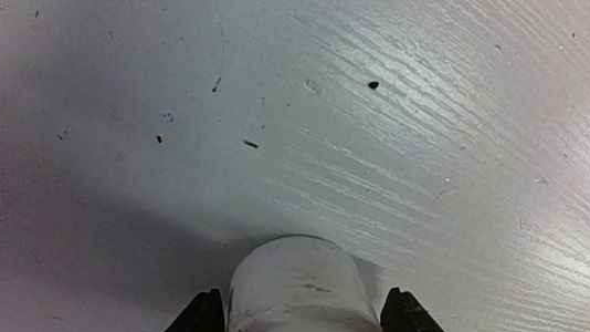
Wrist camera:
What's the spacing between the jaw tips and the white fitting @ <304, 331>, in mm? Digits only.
26
